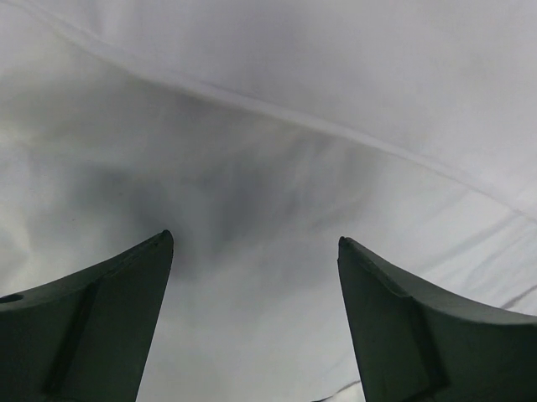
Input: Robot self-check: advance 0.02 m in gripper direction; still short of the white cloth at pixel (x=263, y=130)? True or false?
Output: True.
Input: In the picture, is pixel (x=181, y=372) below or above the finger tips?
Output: Below.
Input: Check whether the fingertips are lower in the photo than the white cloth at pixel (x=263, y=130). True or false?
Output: True.
